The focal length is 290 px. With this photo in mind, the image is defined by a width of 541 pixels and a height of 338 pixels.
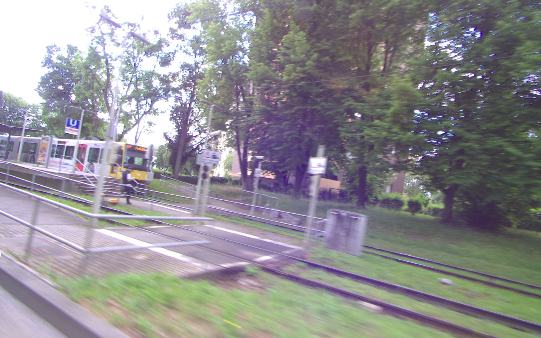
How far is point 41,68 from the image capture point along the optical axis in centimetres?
3739

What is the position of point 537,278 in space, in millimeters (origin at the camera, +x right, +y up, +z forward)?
(9123, -3598, 9696)

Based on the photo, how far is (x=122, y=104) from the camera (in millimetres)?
33728

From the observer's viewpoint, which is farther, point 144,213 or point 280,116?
point 280,116

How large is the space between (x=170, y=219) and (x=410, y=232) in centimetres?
1191

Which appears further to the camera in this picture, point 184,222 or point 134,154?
point 134,154

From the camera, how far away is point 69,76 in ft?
127

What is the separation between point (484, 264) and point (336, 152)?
12.0 metres

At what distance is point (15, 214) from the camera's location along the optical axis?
24.0 feet

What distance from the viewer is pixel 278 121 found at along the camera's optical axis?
1957cm

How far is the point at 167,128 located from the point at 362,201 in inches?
1075

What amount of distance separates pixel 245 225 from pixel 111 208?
6.32m

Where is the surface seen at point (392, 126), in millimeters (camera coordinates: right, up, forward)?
(5722, 1931, 13630)

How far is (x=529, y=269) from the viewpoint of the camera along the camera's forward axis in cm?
1070

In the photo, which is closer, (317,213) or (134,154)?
(317,213)

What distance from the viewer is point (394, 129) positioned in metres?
13.7

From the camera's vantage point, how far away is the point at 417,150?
14.1m

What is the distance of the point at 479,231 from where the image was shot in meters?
16.9

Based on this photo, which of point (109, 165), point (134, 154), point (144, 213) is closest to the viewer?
point (109, 165)

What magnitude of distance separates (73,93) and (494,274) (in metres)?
44.3

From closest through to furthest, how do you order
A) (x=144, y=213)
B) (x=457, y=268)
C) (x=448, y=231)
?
1. (x=457, y=268)
2. (x=144, y=213)
3. (x=448, y=231)

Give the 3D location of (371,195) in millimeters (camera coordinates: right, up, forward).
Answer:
(7456, -1880, 21324)

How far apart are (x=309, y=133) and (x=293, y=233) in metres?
7.03
